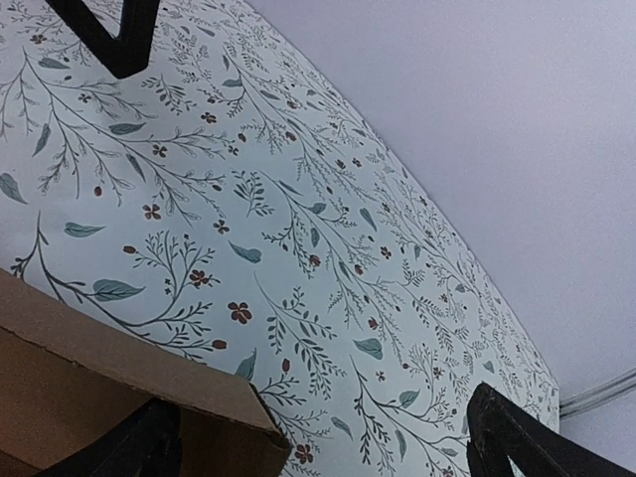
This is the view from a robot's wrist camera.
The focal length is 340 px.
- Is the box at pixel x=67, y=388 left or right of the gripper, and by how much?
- left: 109 mm
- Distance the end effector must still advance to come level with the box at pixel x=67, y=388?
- 8 mm
